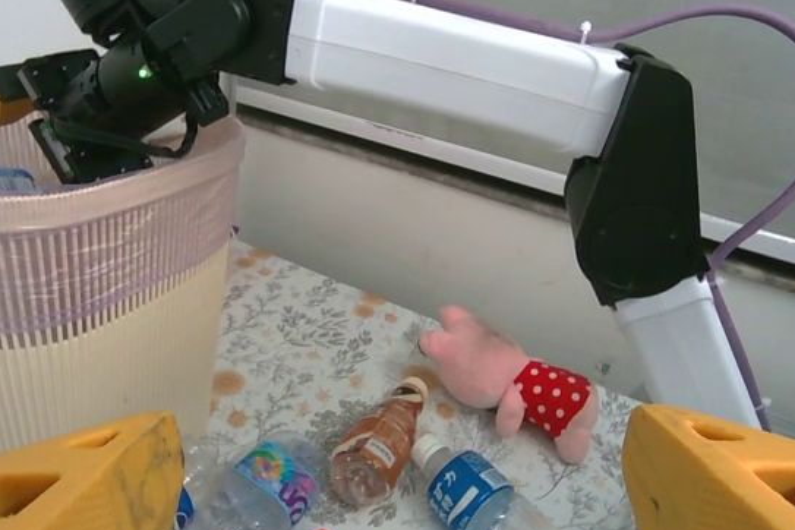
Question: To grasp the brown bottle at pixel x=372, y=456, what opening width is needed?
[A] 5.6 centimeters
[B] 3.4 centimeters
Answer: A

Question: closest to cam between the label at pixel x=268, y=464 and the bin?
[A] the label
[B] the bin
Answer: B

Question: Taking depth into account, what's the distance between the bin at pixel x=76, y=296 and the label at pixel x=268, y=464?
[A] 21.7 centimeters
[B] 5.9 centimeters
[C] 11.3 centimeters
[D] 41.6 centimeters
Answer: A

Question: Camera-to-brown bottle at pixel x=372, y=456 range?
[A] 48.1 centimeters
[B] 24.6 centimeters
Answer: A

